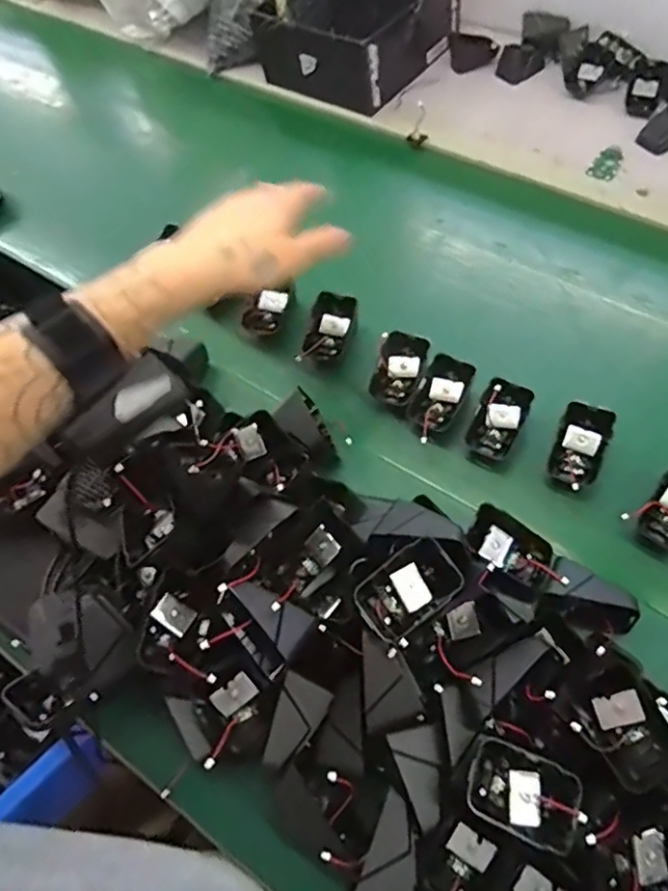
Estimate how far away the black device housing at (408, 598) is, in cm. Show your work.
Opposite edges: (364, 623), (450, 556)
Actual size ~ 7.2 cm
Apparent size = sqrt((450 - 364)**2 + (623 - 556)**2) = 109 px
Focal length ~ 570 px
Depth = focal length * actual size / apparent size = 570 * 7.2 / 109 = 37.7 cm
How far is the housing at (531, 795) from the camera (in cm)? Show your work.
Opposite edges: (468, 772), (579, 820)
Actual size ~ 7.4 cm
Apparent size = sqrt((579 - 468)**2 + (820 - 772)**2) = 121 px
Depth = focal length * actual size / apparent size = 570 * 7.4 / 121 = 34.9 cm
